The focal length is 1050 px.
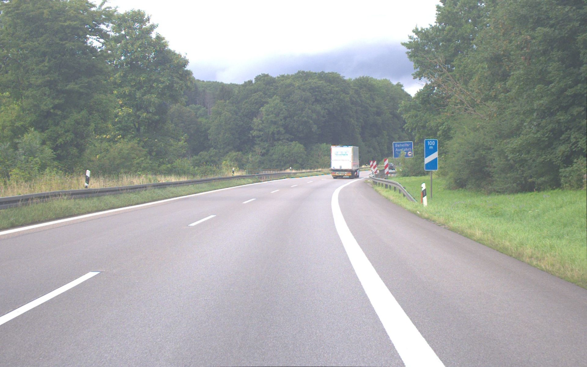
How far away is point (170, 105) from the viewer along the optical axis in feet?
243

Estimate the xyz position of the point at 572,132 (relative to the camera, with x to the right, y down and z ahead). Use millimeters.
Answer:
(10461, -1743, 39056)

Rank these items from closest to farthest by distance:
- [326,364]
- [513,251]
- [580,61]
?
1. [326,364]
2. [513,251]
3. [580,61]

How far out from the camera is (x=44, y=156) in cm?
4073

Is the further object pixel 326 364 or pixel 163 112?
pixel 163 112

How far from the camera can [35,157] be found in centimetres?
3723

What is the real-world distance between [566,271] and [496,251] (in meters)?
3.82

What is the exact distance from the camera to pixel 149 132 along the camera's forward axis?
236 ft

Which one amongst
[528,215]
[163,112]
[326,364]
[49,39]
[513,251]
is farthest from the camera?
[163,112]

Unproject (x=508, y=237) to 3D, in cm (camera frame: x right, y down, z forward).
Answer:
(440, 116, 2125)

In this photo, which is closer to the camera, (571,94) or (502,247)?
(502,247)

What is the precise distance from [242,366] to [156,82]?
6572 cm

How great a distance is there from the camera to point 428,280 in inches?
563

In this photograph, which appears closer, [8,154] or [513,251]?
[513,251]

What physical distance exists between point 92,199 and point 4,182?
2951mm

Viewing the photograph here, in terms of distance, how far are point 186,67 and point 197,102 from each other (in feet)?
13.7

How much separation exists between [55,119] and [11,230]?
22.8 metres

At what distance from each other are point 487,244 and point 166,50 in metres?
58.0

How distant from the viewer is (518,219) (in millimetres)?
24766

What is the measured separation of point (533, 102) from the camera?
1810 inches

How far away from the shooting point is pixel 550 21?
1554 inches

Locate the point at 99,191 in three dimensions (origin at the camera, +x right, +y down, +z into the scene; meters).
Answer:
(-6.80, 0.42, 37.01)

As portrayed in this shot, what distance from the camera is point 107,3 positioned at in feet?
160
